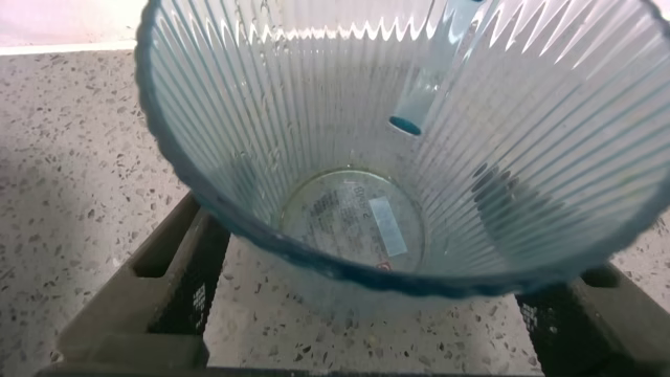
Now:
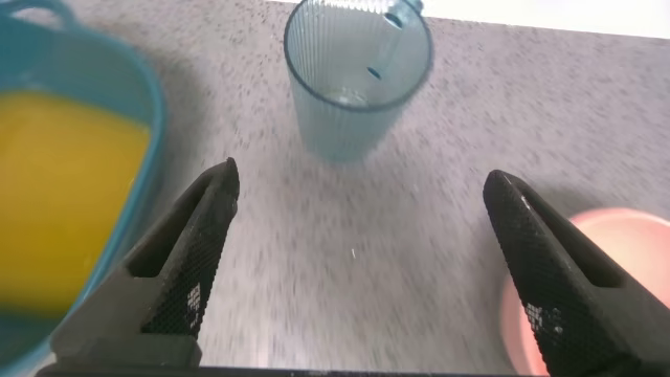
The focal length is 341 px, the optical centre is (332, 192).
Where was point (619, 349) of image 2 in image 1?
on the gripper
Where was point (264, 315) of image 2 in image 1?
out of view
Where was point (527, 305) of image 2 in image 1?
on the gripper
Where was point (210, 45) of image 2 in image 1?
[98, 127]
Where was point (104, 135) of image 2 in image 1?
out of view
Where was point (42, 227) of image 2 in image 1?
out of view
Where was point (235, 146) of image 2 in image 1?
hidden
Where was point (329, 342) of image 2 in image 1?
out of view
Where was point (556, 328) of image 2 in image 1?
on the gripper
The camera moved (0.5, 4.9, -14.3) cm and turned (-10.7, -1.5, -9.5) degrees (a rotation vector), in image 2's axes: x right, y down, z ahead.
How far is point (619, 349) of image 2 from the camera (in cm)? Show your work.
Match in image 1: it moves with the camera, so can't triangulate
Depth: about 6.4 cm
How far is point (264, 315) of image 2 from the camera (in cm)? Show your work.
Match in image 1: out of view, so can't triangulate
Depth: about 25.3 cm
